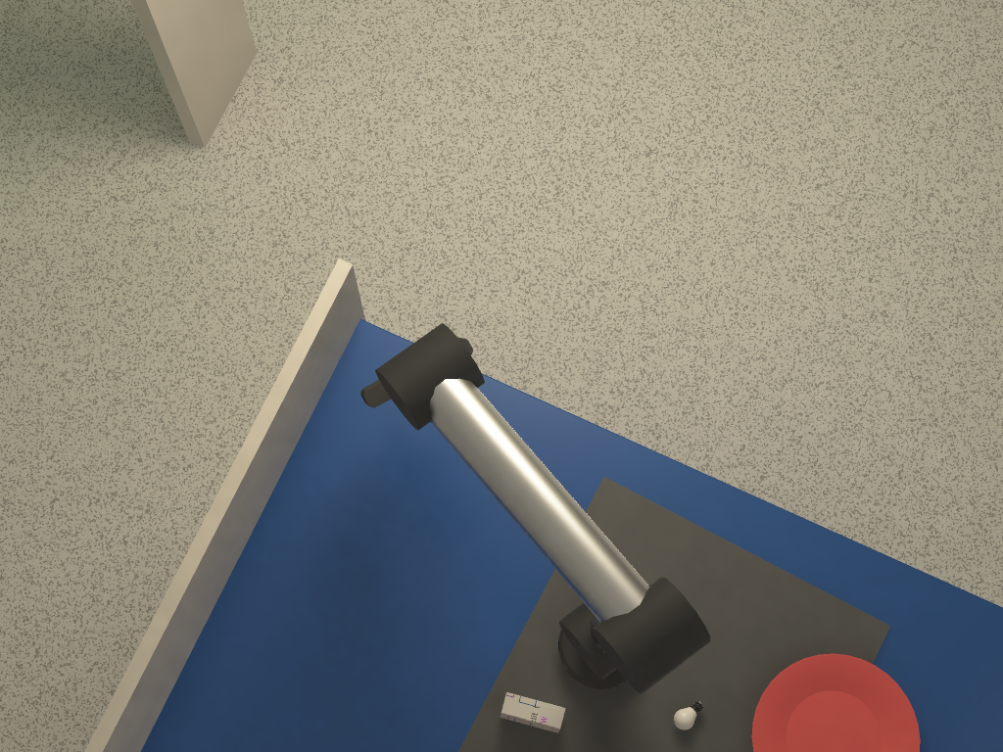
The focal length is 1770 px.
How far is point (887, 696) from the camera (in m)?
2.343
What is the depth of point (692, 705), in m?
2.334
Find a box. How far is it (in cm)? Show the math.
Location: (532, 712)
Endpoints: (504, 705), (561, 720)
Span in pixels = √((561 - 504)² + (720 - 705)²) = 59 px
Actual span ≈ 7.6 cm
Distance from the camera = focal length · actual span / span in pixels = 1770 · 7.6 / 59 = 228.0 cm
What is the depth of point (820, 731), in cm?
234.0
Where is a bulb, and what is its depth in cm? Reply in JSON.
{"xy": [687, 716], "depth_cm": 232.1}
